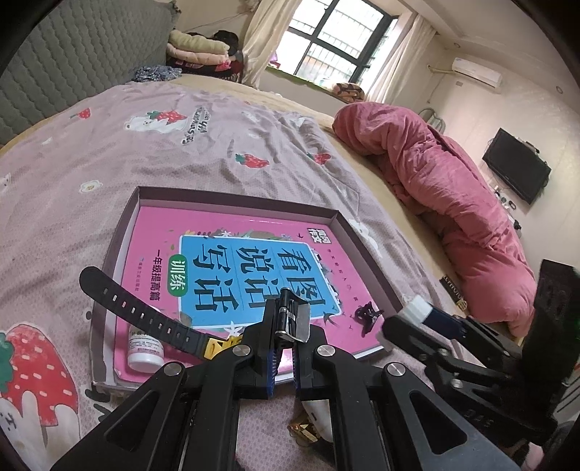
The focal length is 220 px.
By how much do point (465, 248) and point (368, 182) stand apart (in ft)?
1.242

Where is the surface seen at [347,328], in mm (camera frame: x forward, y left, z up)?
(227, -67, -87)

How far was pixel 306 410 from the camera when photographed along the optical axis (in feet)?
0.490

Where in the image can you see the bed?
(108, 151)

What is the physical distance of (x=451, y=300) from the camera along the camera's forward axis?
1.292 feet

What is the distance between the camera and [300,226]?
337mm

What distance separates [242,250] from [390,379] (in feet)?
0.712

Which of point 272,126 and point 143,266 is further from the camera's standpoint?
point 272,126

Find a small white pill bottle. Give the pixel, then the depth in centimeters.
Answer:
[145, 349], 11.6 centimeters

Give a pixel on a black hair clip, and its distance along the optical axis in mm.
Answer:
[368,315], 235 mm

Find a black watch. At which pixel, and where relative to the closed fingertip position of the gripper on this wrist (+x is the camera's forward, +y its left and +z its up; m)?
(143, 315), offset (-0.009, 0.095, -0.009)

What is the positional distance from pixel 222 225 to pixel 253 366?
222 mm

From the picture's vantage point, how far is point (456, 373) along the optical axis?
8.5 centimetres

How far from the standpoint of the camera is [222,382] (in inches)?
2.45

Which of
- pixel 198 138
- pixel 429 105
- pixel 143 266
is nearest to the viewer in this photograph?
pixel 143 266

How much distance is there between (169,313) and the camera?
0.168 meters

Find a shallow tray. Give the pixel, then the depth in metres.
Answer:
(120, 231), 0.177 metres

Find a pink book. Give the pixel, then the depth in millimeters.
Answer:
(224, 231), 268 millimeters

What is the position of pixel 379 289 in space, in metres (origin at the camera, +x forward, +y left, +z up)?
(0.273, -0.122, -0.054)

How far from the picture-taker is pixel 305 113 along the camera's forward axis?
1212 millimetres

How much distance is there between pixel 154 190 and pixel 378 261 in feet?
1.118

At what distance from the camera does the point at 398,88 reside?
2237 millimetres

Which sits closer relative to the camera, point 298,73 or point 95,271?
point 95,271
